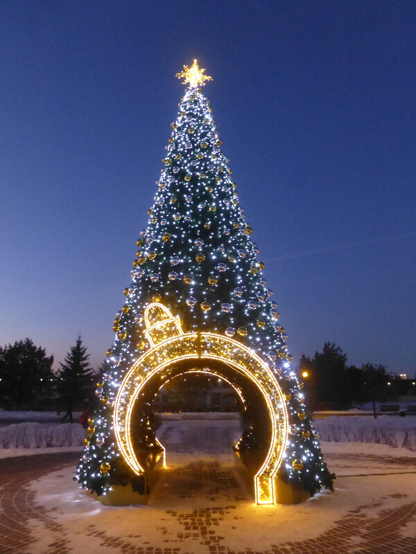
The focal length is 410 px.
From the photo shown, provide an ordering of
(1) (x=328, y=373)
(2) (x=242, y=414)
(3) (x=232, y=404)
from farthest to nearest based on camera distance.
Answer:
(1) (x=328, y=373), (3) (x=232, y=404), (2) (x=242, y=414)

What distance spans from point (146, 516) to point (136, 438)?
273 cm

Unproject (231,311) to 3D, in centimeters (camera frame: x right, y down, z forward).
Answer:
(48, 70, 807)

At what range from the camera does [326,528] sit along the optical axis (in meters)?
6.07

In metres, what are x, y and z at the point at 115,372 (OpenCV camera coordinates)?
(-1.80, 1.87, 7.90)

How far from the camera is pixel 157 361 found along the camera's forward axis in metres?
7.62

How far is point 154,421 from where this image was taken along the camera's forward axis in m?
11.4

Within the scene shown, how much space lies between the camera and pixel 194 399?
40000 millimetres

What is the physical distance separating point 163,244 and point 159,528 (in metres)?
5.17

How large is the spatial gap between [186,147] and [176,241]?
2.42 m

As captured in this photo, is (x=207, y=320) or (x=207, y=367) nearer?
(x=207, y=320)

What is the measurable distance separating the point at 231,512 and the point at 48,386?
47940 millimetres

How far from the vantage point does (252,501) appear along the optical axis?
761 cm

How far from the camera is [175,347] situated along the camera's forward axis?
25.0 feet

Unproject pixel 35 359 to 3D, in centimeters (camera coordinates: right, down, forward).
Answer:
(-2064, 993, 4862)

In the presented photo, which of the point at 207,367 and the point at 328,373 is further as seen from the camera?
the point at 328,373

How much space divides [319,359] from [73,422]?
1452 inches

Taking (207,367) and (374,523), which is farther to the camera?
(207,367)

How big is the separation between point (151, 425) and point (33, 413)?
106 feet

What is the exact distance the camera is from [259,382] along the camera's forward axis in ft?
24.7

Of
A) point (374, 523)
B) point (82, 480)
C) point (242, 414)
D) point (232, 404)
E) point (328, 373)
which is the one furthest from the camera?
point (328, 373)

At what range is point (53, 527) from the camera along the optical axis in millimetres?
6156

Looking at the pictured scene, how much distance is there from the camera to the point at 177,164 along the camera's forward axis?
941cm
